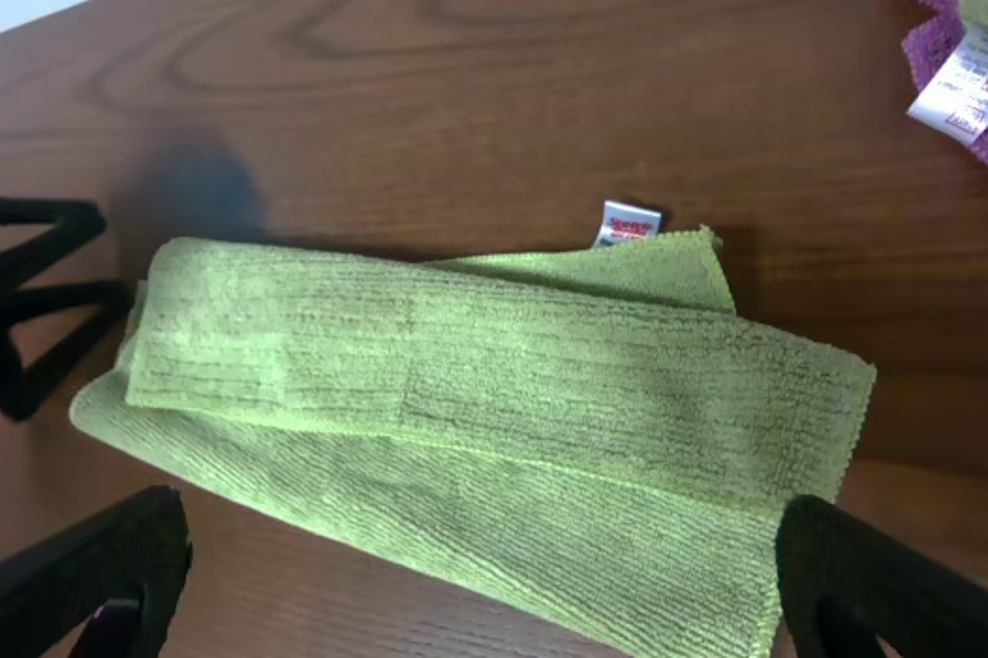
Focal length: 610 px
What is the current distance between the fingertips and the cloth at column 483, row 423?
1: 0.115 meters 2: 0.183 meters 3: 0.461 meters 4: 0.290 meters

1

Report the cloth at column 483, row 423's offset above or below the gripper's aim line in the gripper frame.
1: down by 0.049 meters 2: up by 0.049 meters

1

